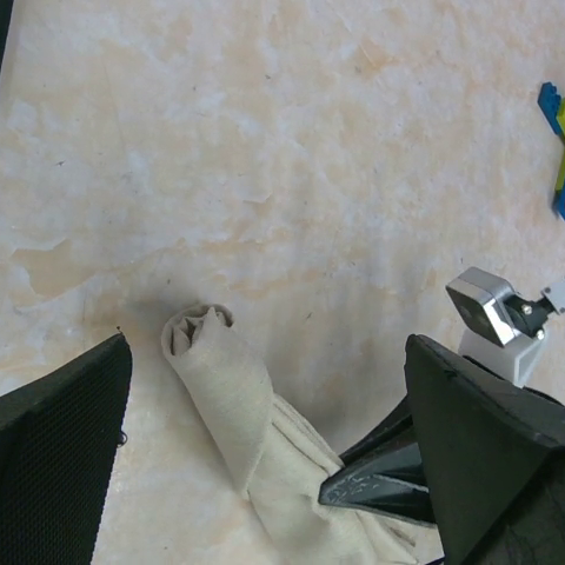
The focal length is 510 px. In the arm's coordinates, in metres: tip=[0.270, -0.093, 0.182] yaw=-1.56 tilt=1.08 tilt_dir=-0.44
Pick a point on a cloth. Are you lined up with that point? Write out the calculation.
Cloth: pixel (279, 456)
Going straight down, the gripper lands at: (77, 329)
Offset right in the picture ≈ 0.105 m
Offset up in the picture ≈ -0.077 m
Picture right, in the arm's axes = (cos(yaw), sin(yaw)) = (cos(-1.56), sin(-1.56)) = (0.011, -1.000)
Picture up, in the arm's axes = (-sin(yaw), cos(yaw)) = (1.000, 0.011)
Move = offset right × picture right + offset up × picture up = 0.105 × (0.011, -1.000) + (-0.077) × (1.000, 0.011) = (-0.076, -0.106) m
New position = tip + move = (0.270, -0.093) + (-0.076, -0.106) = (0.194, -0.199) m
Length of the move = √((-0.076)² + (-0.106)²) = 0.130 m
Lined up (within 0.02 m)? 0.130 ≥ 0.02, so no
